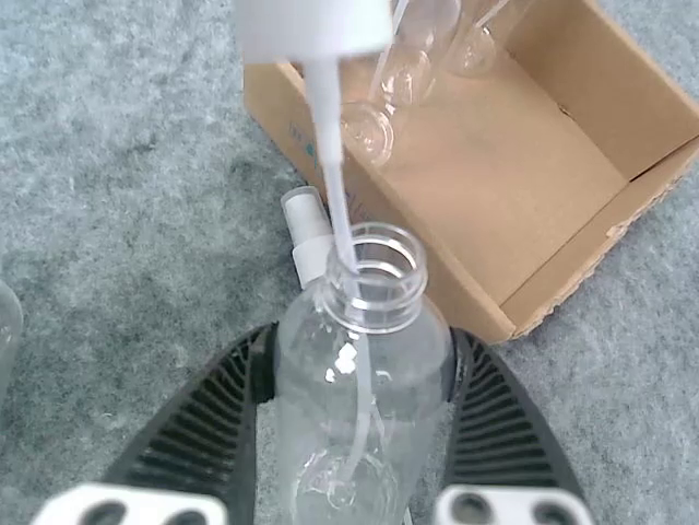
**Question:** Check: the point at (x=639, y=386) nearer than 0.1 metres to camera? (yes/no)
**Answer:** no

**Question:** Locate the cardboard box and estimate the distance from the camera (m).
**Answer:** (x=524, y=197), 0.26 metres

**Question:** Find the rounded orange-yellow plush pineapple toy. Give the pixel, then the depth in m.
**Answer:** not in the image

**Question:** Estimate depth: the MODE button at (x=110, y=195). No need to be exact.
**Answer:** no MODE button in this image

